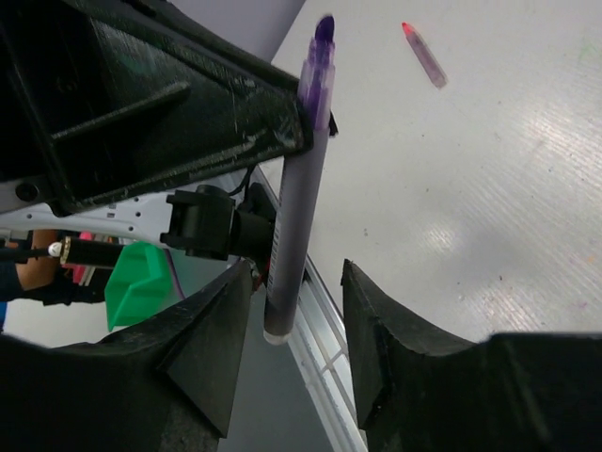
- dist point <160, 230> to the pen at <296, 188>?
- Roughly 36 centimetres in a straight line.
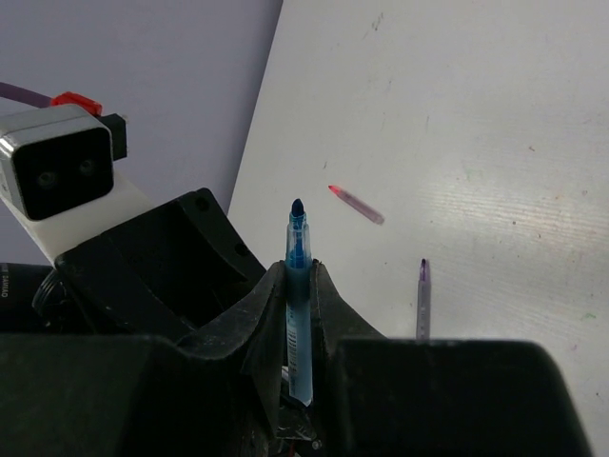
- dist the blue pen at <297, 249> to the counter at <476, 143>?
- Roughly 35 centimetres in a straight line.
